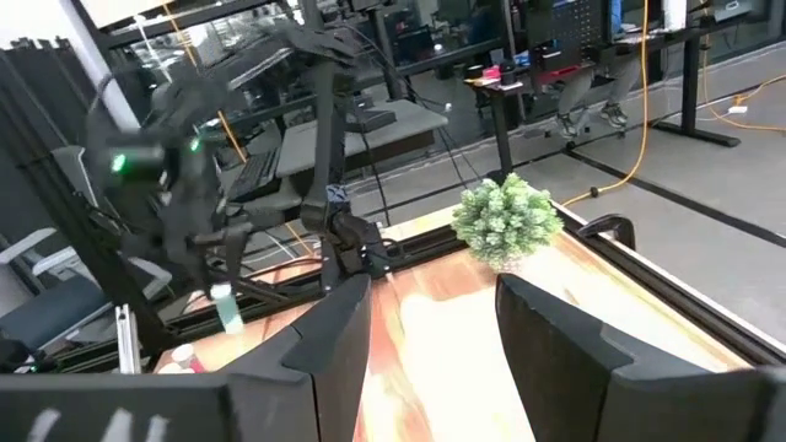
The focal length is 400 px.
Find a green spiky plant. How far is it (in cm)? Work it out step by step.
Location: (506, 221)
Opposite edges: (464, 240), (548, 194)
Size in pixels = sqrt((548 - 464)^2 + (240 - 194)^2) = 96 px
True size ≈ 13.5 cm
Distance = focal length * true size / size in pixels = 400 * 13.5 / 96 = 56.2 cm
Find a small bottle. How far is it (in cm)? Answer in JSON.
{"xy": [219, 289], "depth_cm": 52.1}
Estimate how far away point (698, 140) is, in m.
2.73
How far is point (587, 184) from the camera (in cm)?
257.9
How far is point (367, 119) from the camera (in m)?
1.11
